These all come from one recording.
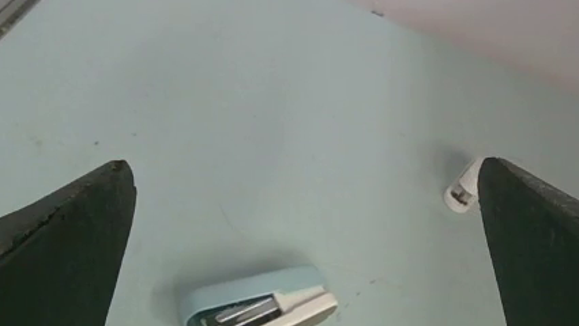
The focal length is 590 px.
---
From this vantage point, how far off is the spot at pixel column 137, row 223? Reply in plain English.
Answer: 17.5 in, roughly.
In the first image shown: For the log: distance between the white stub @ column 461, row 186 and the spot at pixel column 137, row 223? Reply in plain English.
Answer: The distance is about 11.8 in.
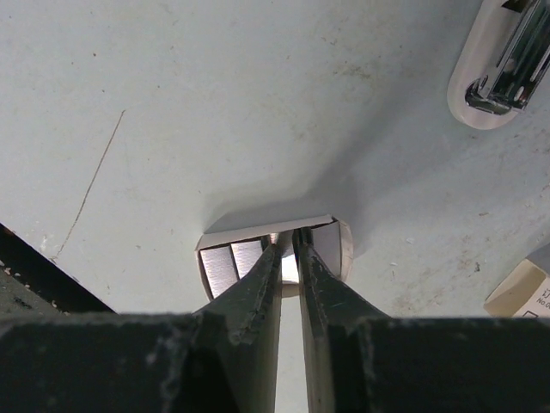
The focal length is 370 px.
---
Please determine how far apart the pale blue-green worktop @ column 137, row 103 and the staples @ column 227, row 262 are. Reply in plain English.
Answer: About 2.7 in apart.
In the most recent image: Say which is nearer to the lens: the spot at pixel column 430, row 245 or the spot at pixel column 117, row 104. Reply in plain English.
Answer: It looks like the spot at pixel column 117, row 104 is nearer.
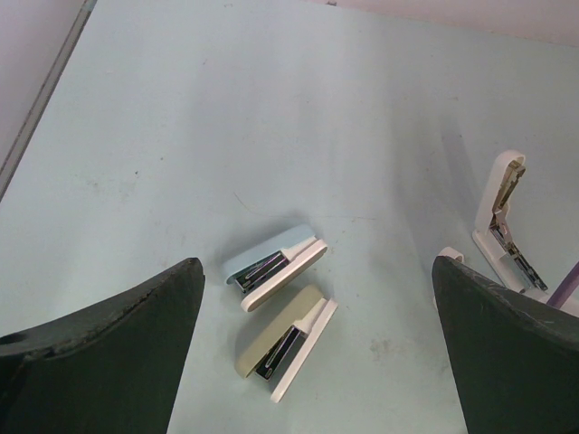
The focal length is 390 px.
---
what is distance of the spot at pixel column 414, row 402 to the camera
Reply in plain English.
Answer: I'd estimate 14.0 in.
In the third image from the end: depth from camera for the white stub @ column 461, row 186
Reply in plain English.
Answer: The depth is 21.9 in.
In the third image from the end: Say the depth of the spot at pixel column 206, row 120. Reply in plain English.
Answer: Looks like 20.9 in.
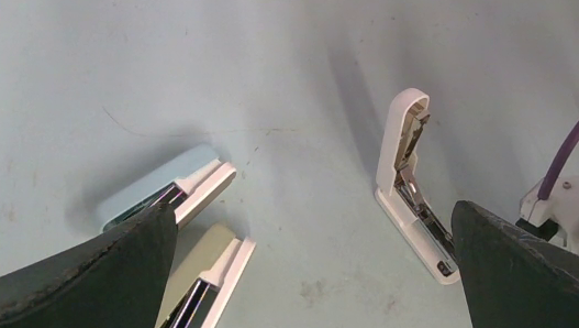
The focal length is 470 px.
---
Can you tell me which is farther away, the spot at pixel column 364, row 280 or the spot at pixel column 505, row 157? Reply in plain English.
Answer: The spot at pixel column 505, row 157, it's more distant.
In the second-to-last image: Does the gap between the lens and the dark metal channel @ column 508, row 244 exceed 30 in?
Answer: Nope.
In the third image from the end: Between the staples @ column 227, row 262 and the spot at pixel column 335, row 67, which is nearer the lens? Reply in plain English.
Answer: That's the spot at pixel column 335, row 67.
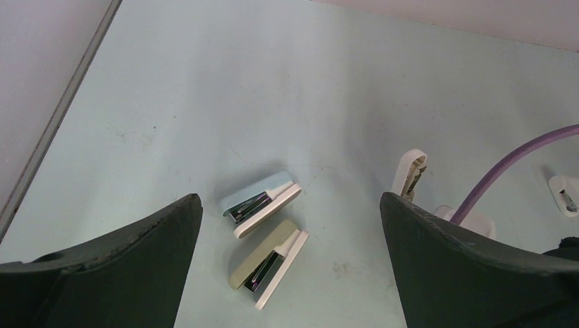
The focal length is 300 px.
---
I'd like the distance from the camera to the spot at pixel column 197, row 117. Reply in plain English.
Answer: I'd say 17.8 in.
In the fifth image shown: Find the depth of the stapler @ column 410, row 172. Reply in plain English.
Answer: Its depth is about 13.7 in.
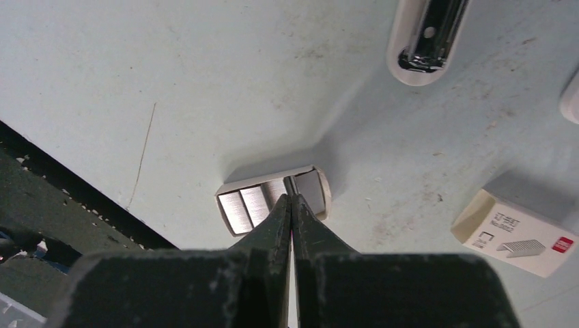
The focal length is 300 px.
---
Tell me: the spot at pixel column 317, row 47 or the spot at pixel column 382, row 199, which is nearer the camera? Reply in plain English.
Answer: The spot at pixel column 317, row 47 is in front.
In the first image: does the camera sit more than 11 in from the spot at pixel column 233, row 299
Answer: Yep.
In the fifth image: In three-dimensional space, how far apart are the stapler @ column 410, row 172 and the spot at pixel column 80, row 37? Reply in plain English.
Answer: 22.0 in or so.
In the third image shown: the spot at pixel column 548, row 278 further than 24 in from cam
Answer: Nope.
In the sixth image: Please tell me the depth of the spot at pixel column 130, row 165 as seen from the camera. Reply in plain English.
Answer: It's roughly 6.8 in from the lens.
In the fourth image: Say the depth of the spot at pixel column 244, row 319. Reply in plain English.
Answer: About 14.1 in from the camera.
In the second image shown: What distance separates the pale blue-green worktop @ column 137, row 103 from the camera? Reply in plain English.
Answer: About 5.3 in.
